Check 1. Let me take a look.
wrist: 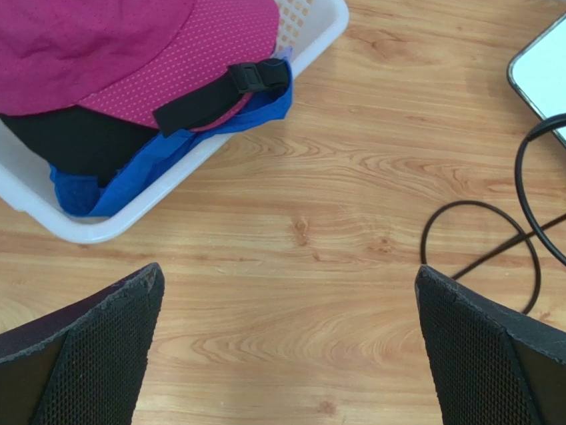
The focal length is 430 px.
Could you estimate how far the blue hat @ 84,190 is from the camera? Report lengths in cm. 34.2 centimetres
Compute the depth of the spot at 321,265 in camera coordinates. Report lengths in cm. 44.1 centimetres
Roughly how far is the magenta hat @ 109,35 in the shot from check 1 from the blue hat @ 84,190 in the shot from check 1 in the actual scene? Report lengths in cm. 11.9 centimetres
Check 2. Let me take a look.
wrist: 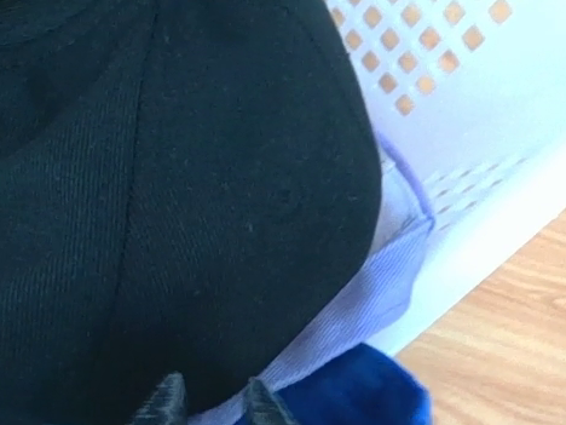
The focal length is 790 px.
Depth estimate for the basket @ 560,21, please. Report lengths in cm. 24.3 centimetres
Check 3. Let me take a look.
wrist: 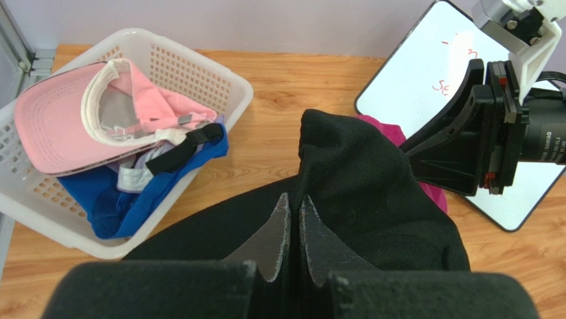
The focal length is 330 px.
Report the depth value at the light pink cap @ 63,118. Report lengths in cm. 47.8 centimetres
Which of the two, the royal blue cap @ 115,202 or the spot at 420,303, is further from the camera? the royal blue cap @ 115,202
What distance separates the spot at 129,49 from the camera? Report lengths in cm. 58.7 centimetres
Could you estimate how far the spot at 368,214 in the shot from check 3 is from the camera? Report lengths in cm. 17.6 centimetres
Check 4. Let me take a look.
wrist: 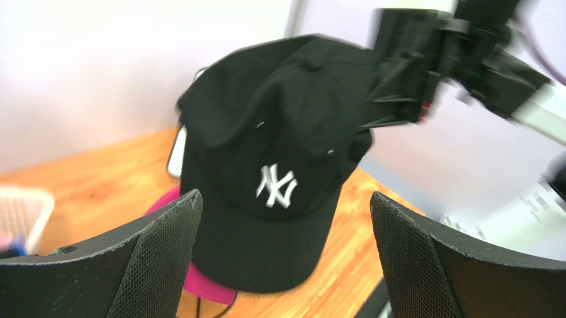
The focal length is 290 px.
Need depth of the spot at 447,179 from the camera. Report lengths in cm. 80.8 centimetres
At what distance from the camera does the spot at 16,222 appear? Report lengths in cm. 48.5 centimetres
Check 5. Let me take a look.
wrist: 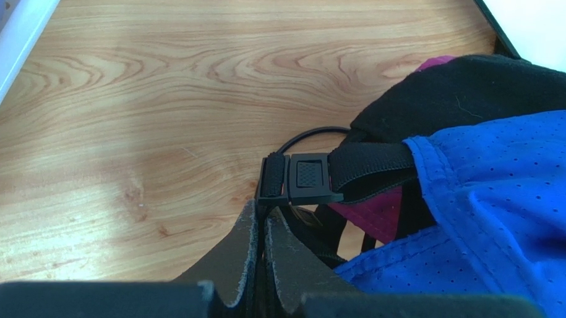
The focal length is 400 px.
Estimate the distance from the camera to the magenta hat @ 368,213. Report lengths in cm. 16.5 centimetres
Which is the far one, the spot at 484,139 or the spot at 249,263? the spot at 484,139
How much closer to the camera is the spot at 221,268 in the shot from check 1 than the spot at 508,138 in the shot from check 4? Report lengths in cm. 26.7 centimetres
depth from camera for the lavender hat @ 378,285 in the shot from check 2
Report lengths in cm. 17.6 centimetres
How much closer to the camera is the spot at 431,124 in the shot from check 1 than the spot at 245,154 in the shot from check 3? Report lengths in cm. 8.1 centimetres
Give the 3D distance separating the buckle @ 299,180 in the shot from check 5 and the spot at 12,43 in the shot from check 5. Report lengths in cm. 14.2 centimetres
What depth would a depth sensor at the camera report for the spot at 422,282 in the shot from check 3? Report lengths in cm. 3.2 centimetres
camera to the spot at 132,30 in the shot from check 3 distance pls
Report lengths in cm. 57.5 centimetres
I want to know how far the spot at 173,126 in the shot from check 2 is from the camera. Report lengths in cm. 16.4 centimetres
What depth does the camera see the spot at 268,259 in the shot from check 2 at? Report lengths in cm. 16.3 centimetres
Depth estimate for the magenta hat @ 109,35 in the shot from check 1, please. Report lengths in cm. 29.5 centimetres
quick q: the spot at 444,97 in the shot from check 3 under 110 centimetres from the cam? yes
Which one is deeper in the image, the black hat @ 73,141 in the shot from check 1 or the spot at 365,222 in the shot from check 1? the spot at 365,222 in the shot from check 1
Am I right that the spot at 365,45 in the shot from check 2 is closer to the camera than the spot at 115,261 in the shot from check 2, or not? no
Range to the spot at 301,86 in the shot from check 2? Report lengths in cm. 17.5 centimetres
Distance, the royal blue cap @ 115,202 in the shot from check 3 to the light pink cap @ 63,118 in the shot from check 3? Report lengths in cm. 14.8 centimetres
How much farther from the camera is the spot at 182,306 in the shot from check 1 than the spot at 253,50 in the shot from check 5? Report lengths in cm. 7.6 centimetres
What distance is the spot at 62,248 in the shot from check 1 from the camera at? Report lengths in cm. 40.2 centimetres
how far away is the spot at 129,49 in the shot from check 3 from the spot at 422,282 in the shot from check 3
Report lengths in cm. 65.6 centimetres
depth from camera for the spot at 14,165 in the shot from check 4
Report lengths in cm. 61.4 centimetres
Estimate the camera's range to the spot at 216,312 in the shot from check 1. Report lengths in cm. 40.5 centimetres
